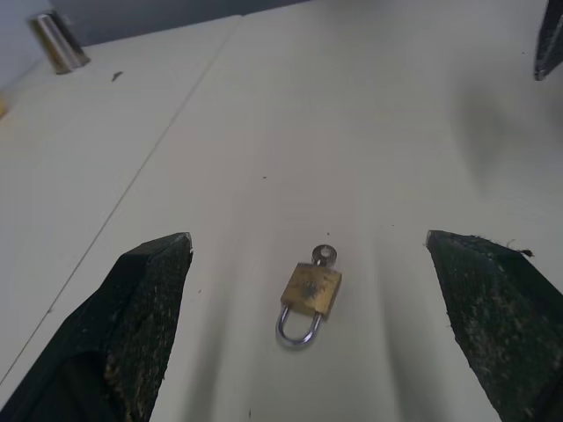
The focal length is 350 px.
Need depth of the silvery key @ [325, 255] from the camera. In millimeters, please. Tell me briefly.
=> It's about 187 mm away.
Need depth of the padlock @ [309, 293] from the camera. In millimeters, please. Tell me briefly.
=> It's about 166 mm away.
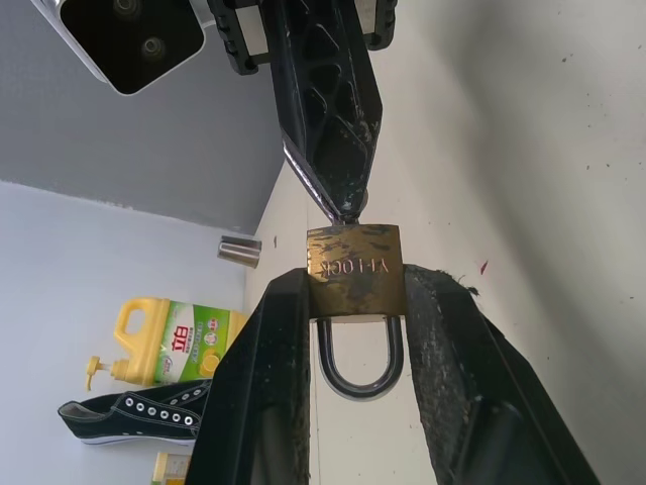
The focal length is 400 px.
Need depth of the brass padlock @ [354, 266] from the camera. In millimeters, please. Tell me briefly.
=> It's about 96 mm away.
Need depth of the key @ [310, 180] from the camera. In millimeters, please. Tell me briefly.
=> It's about 106 mm away.
